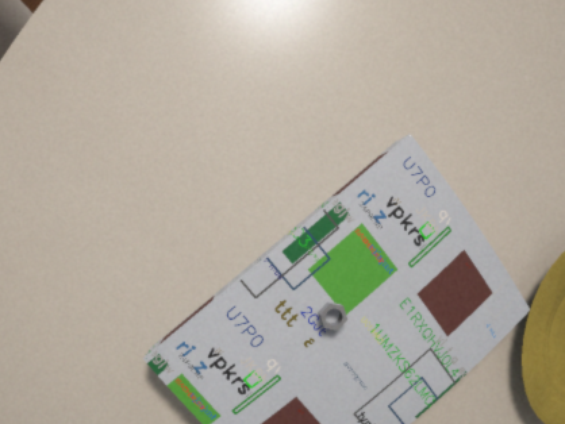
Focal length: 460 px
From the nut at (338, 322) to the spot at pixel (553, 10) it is 11 inches.
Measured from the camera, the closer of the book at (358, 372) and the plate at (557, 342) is the book.
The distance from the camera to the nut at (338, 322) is 9 inches.
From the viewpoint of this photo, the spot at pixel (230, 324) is 9 inches away.
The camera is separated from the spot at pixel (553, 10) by 11 inches.
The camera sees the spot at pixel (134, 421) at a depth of 10 inches.
